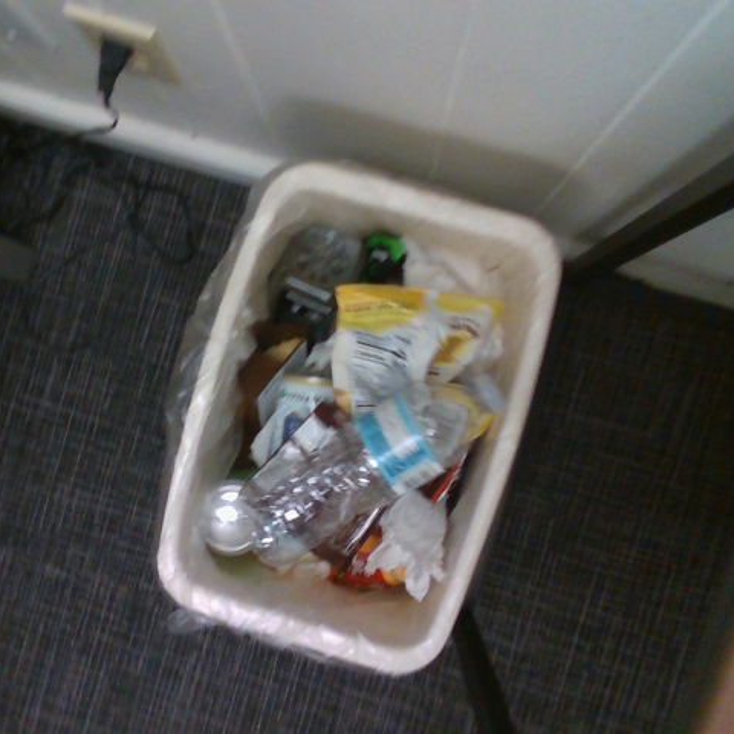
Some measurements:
If told to leave out the narrower object, which of the trash bin at 387,633 or the bottle at 398,447 would you keep?
(1) the bottle (2) the trash bin
2
Should the robot plan a narrower path for the trash bin at 387,633 than for the bottle at 398,447?
(1) no (2) yes
1
